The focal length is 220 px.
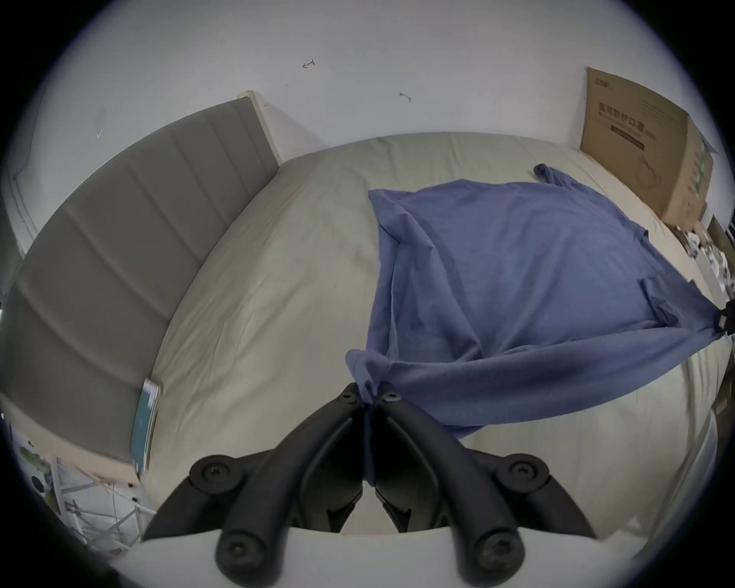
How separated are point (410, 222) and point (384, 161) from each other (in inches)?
13.76

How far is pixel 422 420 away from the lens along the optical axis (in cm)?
6.9

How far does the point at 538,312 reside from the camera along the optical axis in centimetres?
18.4

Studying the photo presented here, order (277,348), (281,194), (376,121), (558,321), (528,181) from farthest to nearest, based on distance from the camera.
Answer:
(376,121)
(281,194)
(528,181)
(277,348)
(558,321)

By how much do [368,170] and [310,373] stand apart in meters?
0.50

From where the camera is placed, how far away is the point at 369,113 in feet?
2.19

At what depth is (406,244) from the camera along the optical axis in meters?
0.29

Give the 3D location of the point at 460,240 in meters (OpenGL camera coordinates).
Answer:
(0.130, 0.076, -0.281)

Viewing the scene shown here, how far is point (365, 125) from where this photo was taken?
70.9 centimetres

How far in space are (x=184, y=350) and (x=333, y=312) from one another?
0.899 ft

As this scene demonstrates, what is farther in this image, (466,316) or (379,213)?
(379,213)

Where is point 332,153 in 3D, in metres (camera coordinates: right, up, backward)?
(-0.129, 0.524, -0.694)

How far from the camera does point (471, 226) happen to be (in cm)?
29.1

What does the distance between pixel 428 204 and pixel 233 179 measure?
0.57 metres

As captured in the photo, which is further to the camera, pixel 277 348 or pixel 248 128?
pixel 248 128

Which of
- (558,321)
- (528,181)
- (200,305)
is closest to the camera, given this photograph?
(558,321)

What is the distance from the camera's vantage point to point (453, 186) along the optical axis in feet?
1.21

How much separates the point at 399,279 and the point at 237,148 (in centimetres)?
69.0

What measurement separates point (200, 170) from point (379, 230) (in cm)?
50.0

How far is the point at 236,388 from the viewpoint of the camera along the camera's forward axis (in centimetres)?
21.9

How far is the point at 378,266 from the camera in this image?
291 millimetres

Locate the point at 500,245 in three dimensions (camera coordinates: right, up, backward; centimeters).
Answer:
(18.0, 6.7, -25.5)

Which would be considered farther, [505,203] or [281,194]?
[281,194]
